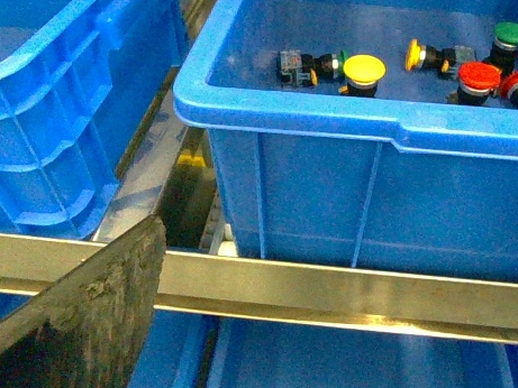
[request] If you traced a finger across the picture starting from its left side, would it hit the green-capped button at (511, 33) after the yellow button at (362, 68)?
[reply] yes
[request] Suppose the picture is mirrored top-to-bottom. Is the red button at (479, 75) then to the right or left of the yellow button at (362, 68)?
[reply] right
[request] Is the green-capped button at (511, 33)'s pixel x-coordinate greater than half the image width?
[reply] yes
